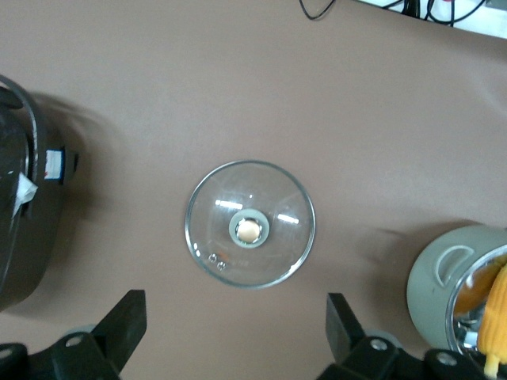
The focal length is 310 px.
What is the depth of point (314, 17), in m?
0.556
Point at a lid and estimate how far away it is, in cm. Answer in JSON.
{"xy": [250, 224], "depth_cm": 53.0}
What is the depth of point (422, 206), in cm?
57.6
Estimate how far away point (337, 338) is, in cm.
13.0
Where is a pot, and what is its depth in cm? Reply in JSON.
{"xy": [444, 277], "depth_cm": 47.1}
